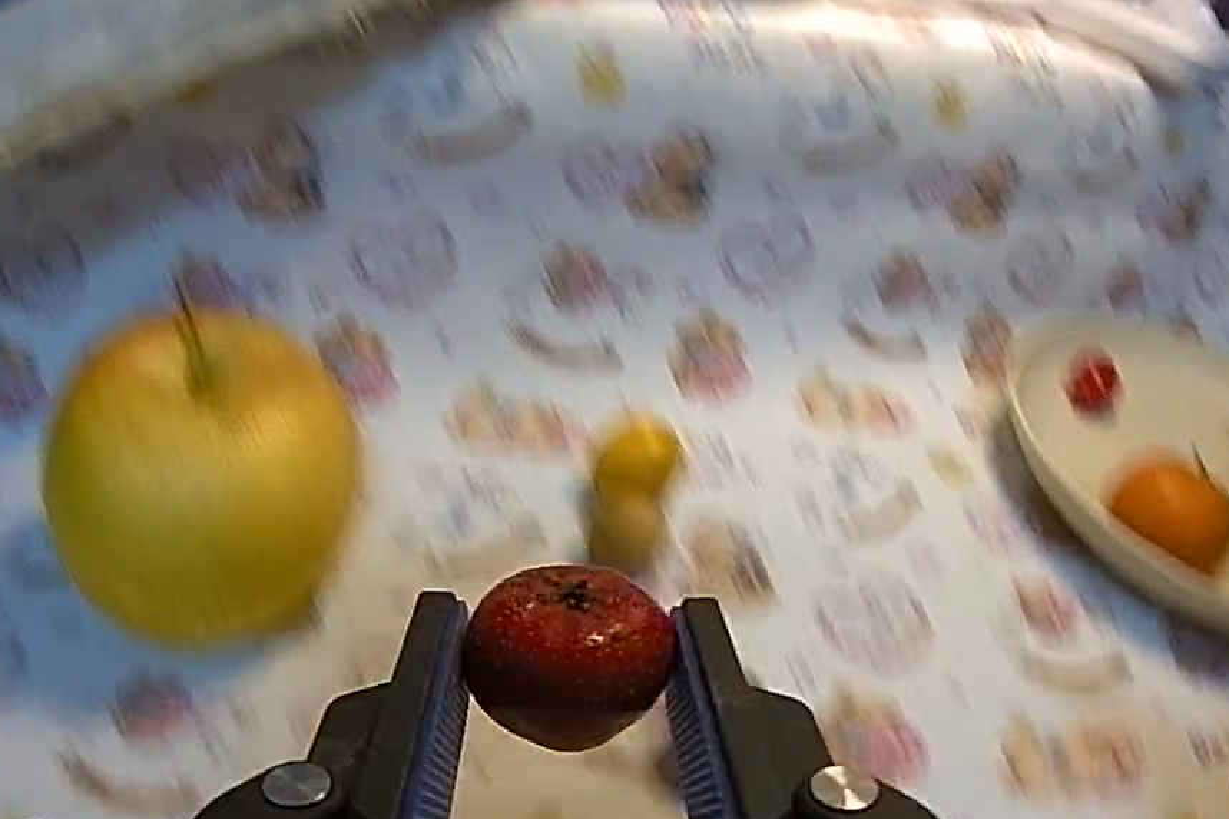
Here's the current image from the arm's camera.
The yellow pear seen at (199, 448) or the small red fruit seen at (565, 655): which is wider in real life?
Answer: the yellow pear
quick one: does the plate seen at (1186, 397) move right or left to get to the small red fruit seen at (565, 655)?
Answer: left
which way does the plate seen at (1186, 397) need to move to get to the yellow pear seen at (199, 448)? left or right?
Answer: left
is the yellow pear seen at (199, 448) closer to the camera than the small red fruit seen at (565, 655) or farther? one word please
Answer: farther
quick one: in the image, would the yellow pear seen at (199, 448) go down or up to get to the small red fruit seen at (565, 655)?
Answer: down
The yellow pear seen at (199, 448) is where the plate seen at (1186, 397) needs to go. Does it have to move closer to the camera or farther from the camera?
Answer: closer
